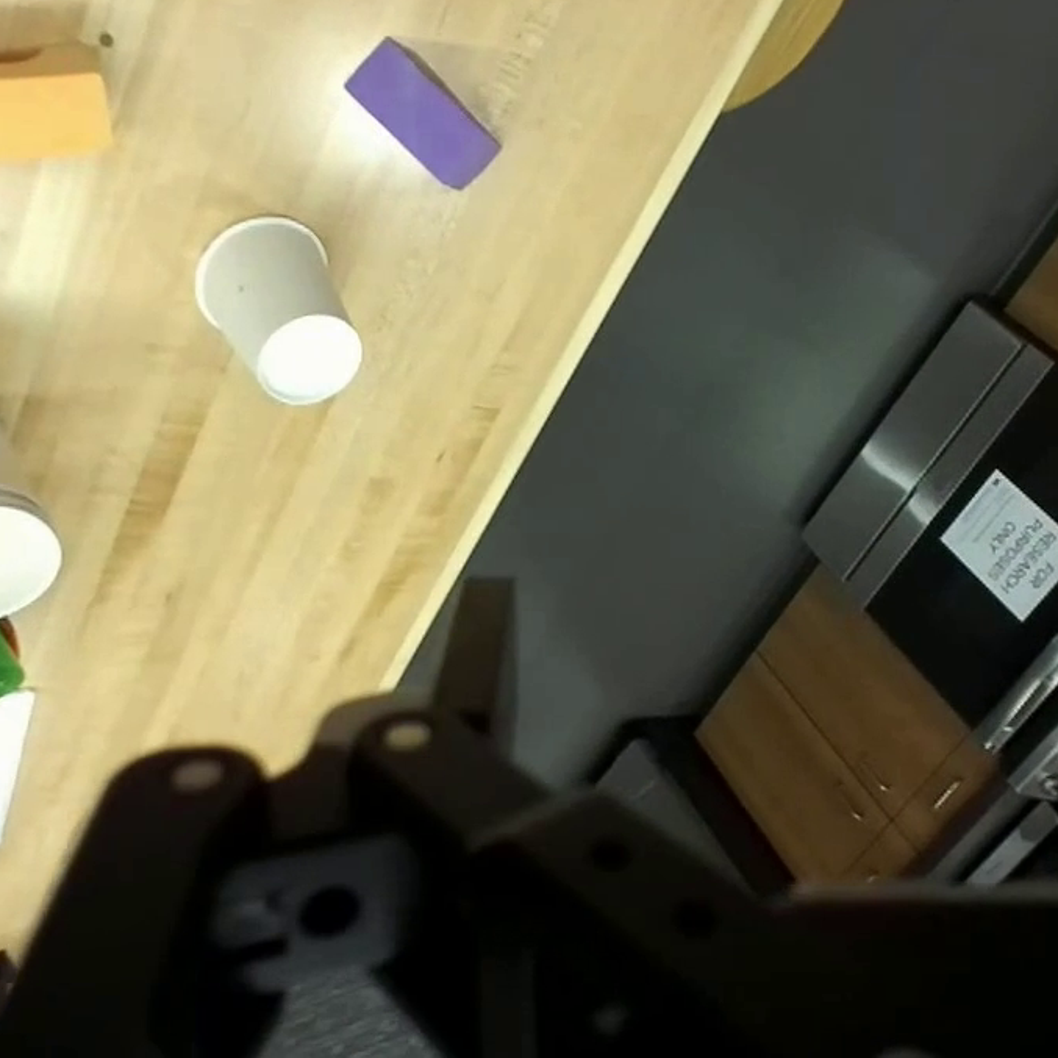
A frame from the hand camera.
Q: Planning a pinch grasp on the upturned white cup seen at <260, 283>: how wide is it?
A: 2.6 inches.
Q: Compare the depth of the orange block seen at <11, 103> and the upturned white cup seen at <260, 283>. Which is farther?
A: The upturned white cup.
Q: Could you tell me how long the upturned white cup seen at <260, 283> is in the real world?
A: 4.5 inches.
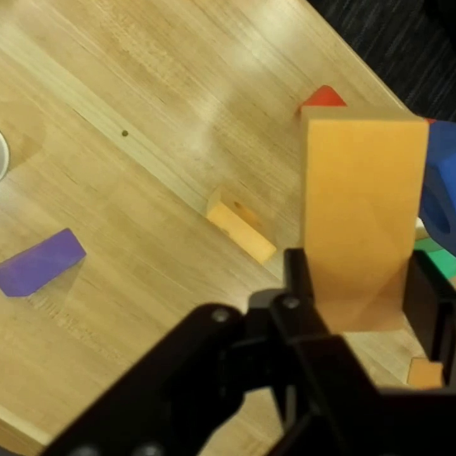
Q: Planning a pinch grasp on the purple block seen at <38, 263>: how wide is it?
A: 1.7 inches.
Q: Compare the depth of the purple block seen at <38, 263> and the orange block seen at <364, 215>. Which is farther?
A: The purple block.
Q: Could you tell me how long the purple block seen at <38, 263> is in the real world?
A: 3.8 inches.
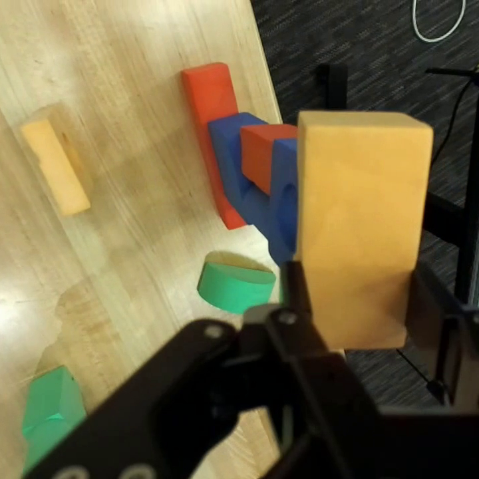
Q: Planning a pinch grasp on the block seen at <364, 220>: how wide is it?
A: 1.7 inches.
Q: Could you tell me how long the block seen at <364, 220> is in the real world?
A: 3.3 inches.
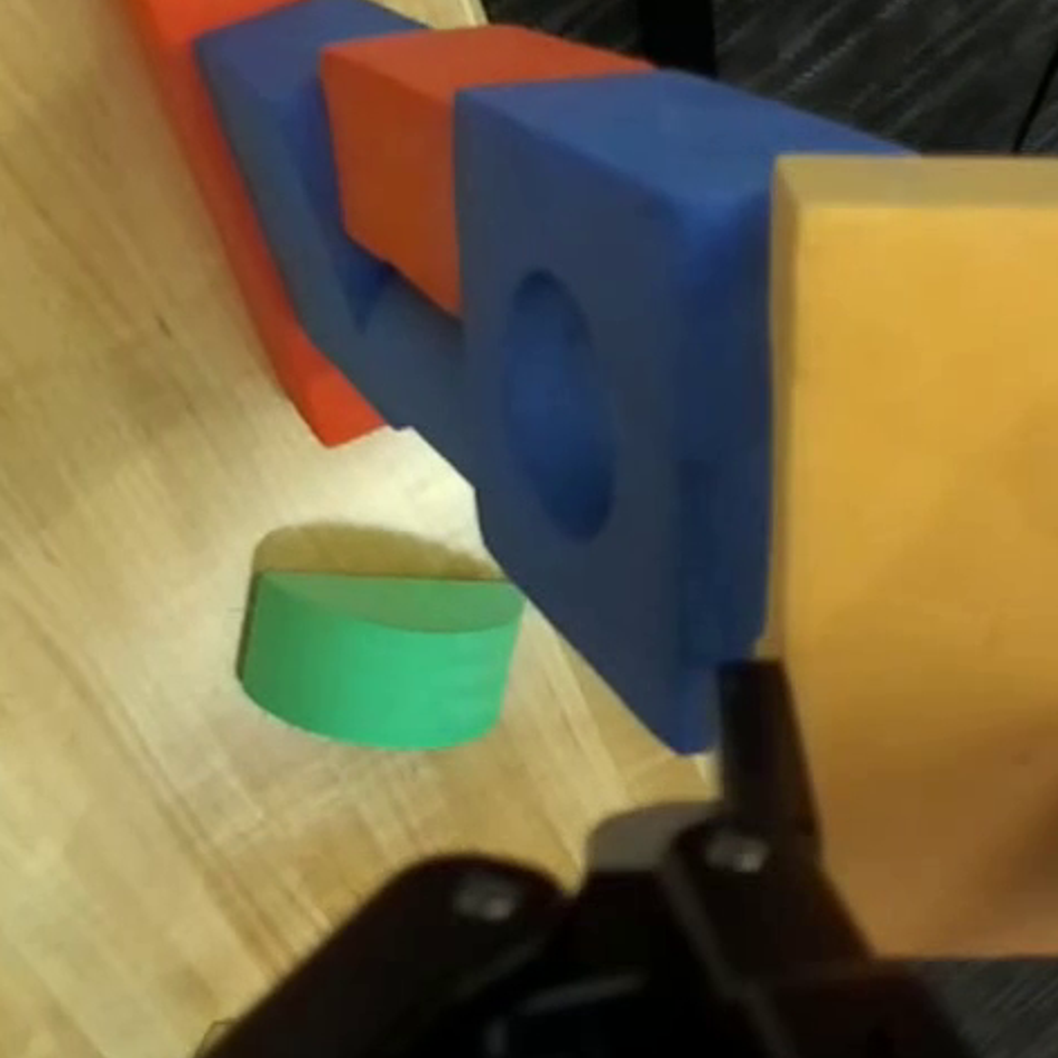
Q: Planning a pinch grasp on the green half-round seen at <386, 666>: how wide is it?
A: 1.9 inches.
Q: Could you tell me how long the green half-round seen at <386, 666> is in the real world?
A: 3.0 inches.
